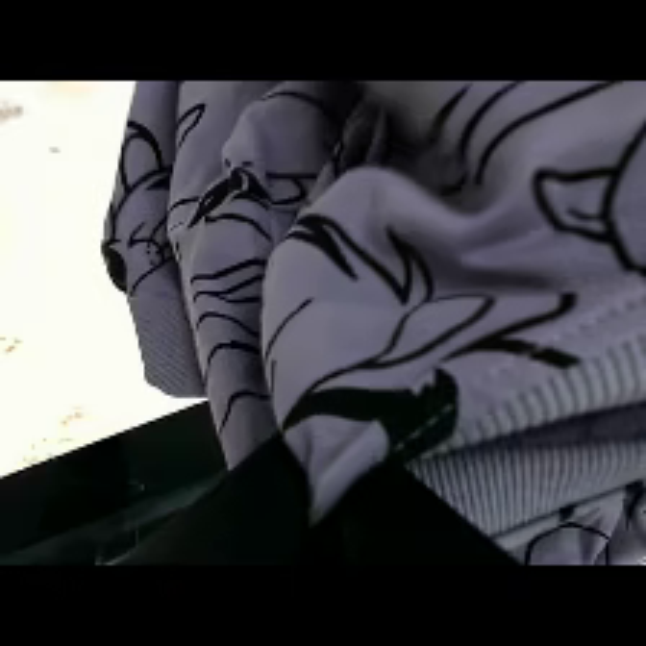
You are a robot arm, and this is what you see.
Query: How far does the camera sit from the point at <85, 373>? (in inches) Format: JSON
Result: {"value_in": 13.1}
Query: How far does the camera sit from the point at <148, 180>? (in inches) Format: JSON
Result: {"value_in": 11.9}
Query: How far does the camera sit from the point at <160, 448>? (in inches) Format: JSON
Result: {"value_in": 14.1}
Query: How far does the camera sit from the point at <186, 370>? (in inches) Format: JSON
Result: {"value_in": 13.2}
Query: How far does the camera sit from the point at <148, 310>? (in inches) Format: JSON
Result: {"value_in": 12.5}
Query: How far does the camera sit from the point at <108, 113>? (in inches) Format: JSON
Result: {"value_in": 12.0}
